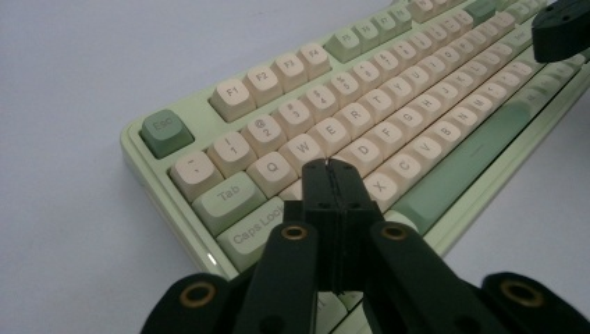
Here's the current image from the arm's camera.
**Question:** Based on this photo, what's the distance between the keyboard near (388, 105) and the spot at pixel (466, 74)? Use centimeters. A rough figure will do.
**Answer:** 7

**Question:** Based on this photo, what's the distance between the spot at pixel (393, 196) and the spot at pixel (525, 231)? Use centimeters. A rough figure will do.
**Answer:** 9

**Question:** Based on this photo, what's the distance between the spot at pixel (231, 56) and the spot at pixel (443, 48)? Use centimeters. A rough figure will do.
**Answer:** 15

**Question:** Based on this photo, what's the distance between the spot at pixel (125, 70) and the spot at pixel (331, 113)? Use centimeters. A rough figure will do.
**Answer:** 15

